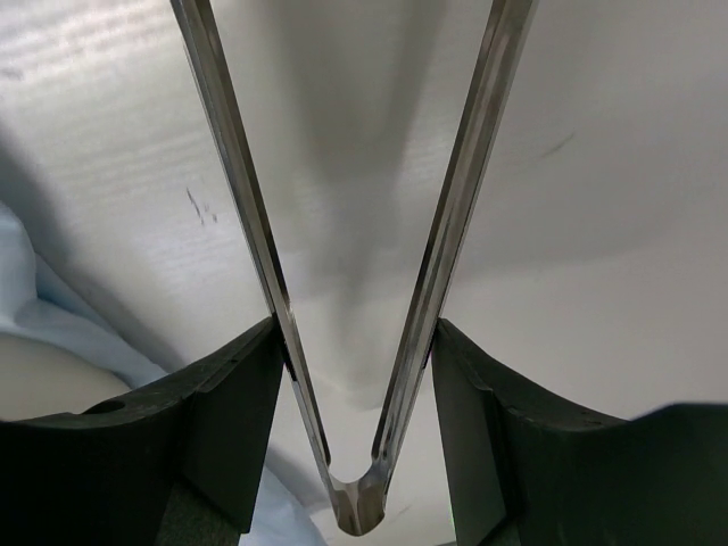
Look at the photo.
How far would the fingers have to move in a straight line to touch the blue cloth at (41, 309)?
a: 45.0 centimeters
b: 10.6 centimeters
c: 27.8 centimeters
d: 17.1 centimeters
b

